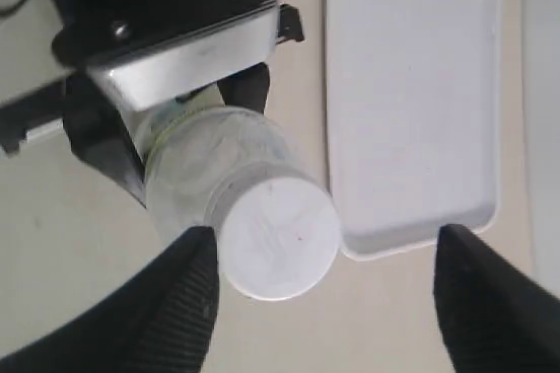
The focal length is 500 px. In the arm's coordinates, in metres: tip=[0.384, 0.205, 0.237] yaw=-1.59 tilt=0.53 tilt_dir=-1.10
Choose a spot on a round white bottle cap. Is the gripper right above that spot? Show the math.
Round white bottle cap: pixel (278, 233)
Spot straight below the gripper: (275, 223)
Offset right in the image ~ 0.001 m
Offset up in the image ~ -0.003 m
Image right, in the arm's axes = (cos(yaw), sin(yaw)) = (cos(-1.59), sin(-1.59)) = (-0.019, -1.000)
Image up, in the arm's axes = (-sin(yaw), cos(yaw)) = (1.000, -0.019)
Move = offset right * image right + offset up * image up = 0.001 * (-0.019, -1.000) + (-0.003) * (1.000, -0.019) = (-0.003, -0.001) m
New position = tip + move = (0.384, 0.205) + (-0.003, -0.001) = (0.381, 0.204) m
Length of the move = sqrt((-0.003)**2 + (-0.001)**2) = 0.003 m
Lined up (within 0.02 m)? 0.003 < 0.02, so yes
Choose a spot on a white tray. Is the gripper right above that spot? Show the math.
White tray: pixel (413, 23)
Spot straight below the gripper: (275, 223)
Offset right in the image ~ 0.232 m
Offset up in the image ~ 0.087 m
Image right, in the arm's axes = (cos(yaw), sin(yaw)) = (cos(-1.59), sin(-1.59)) = (-0.019, -1.000)
Image up, in the arm's axes = (-sin(yaw), cos(yaw)) = (1.000, -0.019)
Move = offset right * image right + offset up * image up = 0.232 * (-0.019, -1.000) + 0.087 * (1.000, -0.019) = (0.083, -0.234) m
New position = tip + move = (0.384, 0.205) + (0.083, -0.234) = (0.467, -0.029) m
Length of the move = sqrt(0.083**2 + (-0.234)**2) = 0.248 m
Lined up (within 0.02 m)? 0.248 >= 0.02, so no
